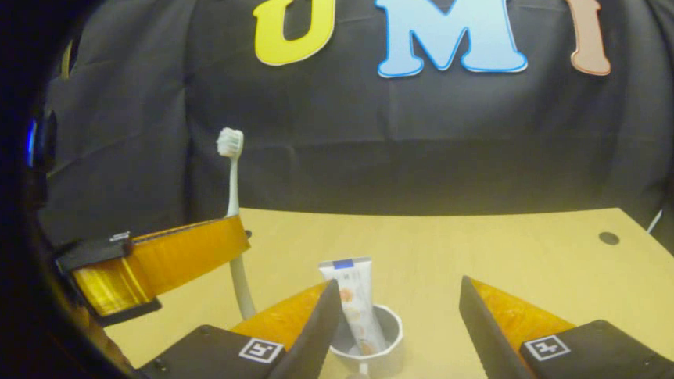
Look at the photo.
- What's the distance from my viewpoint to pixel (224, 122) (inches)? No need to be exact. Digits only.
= 32
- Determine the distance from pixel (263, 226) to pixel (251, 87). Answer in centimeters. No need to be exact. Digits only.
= 49
